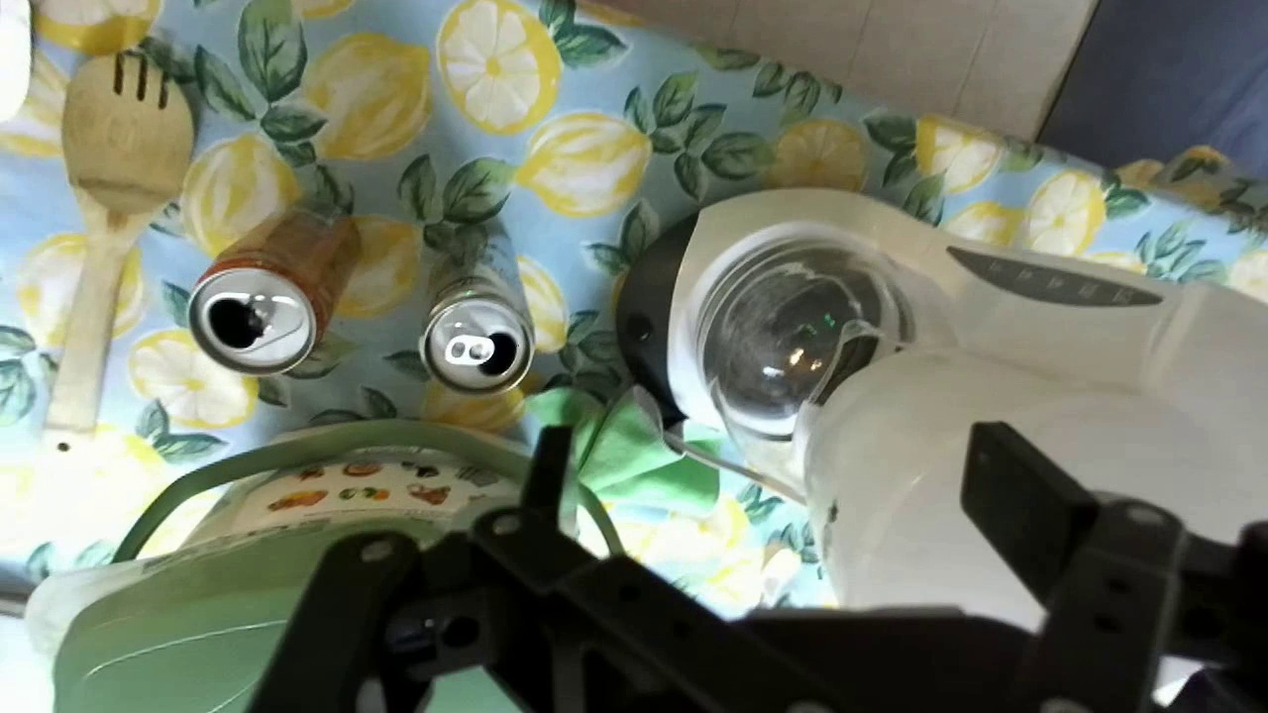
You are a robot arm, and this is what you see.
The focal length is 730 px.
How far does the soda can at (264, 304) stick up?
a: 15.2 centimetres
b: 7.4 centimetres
a
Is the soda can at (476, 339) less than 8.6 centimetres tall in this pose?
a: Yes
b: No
b
